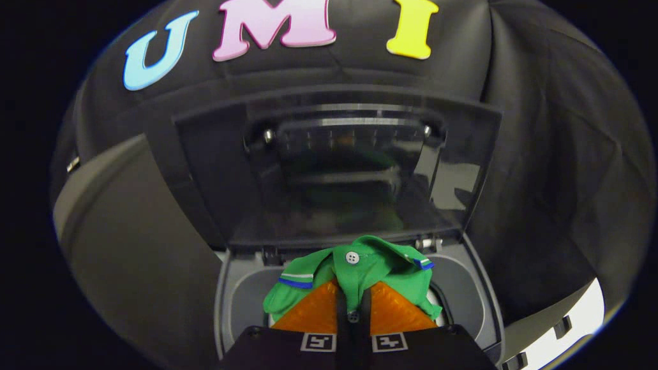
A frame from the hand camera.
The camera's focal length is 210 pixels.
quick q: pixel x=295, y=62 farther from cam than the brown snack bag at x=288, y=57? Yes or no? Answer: not found
At which pixel can you see the washing machine, and how far away, in m? Answer: x=237, y=295, 0.22 m
